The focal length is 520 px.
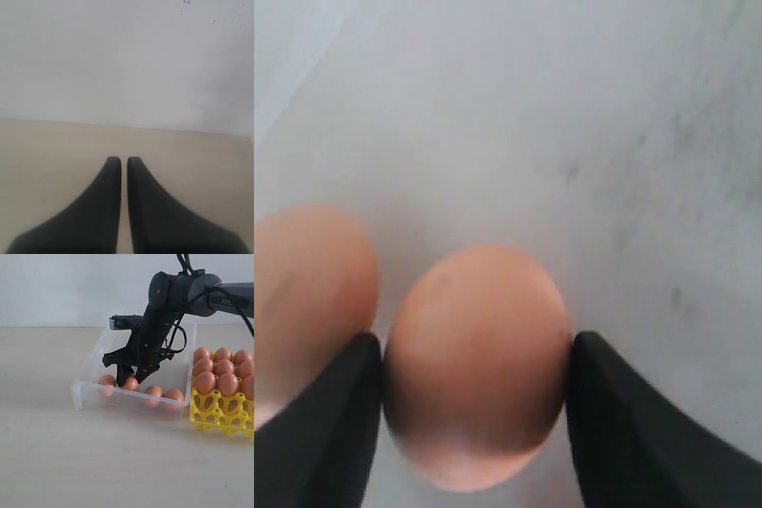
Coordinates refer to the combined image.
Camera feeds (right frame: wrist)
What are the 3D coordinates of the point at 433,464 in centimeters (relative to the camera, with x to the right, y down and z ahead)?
(-1.5, 4.2, 10.7)

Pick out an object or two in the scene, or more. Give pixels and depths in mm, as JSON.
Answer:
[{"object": "box floor", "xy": [693, 159], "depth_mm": 124}]

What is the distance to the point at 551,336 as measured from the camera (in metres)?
0.108

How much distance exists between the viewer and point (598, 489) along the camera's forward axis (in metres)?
0.101

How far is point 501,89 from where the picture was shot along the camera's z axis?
130 mm

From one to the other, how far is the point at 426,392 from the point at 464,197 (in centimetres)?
5.5

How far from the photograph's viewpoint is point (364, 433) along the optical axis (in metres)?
0.103

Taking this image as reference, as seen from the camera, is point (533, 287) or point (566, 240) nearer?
point (533, 287)

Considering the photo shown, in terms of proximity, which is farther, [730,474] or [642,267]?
[642,267]

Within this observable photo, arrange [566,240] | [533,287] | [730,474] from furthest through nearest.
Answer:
[566,240] > [533,287] > [730,474]

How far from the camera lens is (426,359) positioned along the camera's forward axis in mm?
103

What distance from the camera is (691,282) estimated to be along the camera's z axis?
5.08 inches

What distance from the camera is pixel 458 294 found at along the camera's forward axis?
0.350ft

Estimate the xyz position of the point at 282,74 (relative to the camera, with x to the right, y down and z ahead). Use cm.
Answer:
(-6.3, -5.0, 14.2)

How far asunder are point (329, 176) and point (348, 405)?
76 millimetres

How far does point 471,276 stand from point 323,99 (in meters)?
0.071

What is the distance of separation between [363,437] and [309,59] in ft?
0.328

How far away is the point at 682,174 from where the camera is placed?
0.125 m
